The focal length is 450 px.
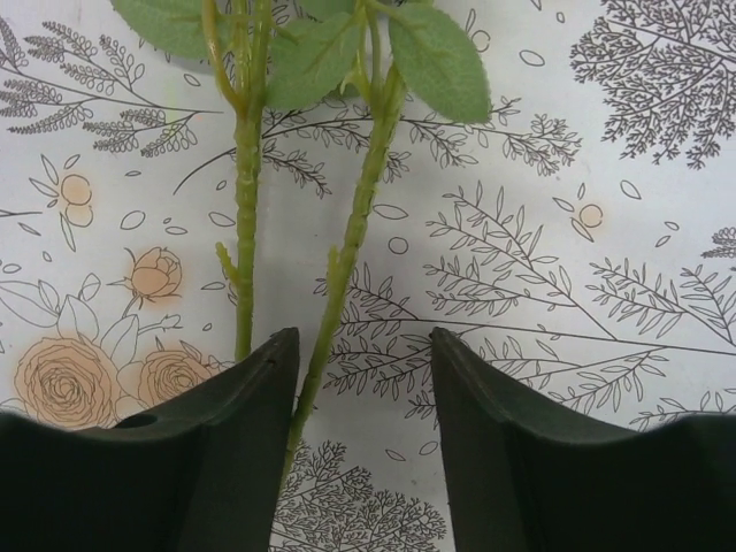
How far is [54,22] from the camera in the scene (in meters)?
0.14

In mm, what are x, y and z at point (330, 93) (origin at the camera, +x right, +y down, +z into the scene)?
(-12, -59, 141)

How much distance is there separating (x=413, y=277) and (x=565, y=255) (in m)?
0.05

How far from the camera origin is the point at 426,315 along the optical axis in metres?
0.15

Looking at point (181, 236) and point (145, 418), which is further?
point (181, 236)

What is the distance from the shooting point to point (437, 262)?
0.487 ft

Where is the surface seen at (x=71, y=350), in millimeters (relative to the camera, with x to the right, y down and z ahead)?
(-106, 25, 160)

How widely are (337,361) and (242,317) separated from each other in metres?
0.04

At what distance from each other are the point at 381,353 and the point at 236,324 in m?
0.05

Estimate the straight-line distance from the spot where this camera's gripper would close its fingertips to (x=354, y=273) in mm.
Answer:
22

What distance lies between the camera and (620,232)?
0.14m

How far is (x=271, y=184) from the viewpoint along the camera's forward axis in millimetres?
147

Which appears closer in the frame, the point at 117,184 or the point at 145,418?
the point at 145,418

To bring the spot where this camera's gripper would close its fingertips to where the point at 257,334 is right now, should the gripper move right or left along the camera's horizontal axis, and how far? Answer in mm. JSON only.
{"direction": "left", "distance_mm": 37}

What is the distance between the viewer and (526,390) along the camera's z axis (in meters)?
0.09

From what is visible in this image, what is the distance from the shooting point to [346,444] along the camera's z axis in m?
0.16

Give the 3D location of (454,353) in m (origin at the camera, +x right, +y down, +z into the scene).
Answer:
(0.023, 0.019, 0.118)

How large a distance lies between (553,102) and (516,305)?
0.06 metres

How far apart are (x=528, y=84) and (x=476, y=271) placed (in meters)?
0.06

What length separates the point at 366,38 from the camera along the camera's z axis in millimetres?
136

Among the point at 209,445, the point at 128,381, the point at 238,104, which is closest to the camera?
the point at 209,445

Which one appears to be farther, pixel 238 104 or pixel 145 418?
pixel 238 104

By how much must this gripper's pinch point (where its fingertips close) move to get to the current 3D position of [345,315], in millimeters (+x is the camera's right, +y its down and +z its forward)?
(-6, -7, 4)

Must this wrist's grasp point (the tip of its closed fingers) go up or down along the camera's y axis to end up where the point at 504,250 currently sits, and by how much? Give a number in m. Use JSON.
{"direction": "up", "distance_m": 0.029}

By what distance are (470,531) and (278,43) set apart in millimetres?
138

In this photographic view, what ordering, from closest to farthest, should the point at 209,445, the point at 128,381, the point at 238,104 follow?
the point at 209,445
the point at 238,104
the point at 128,381

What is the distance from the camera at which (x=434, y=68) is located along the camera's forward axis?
0.414 feet
